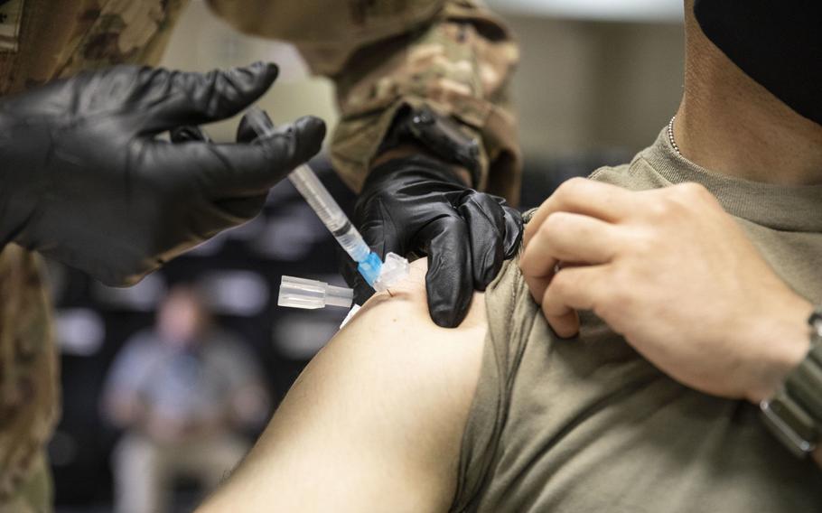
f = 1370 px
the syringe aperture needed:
0.4 inches
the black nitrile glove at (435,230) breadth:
3.2 inches
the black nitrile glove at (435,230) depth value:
26.9 inches
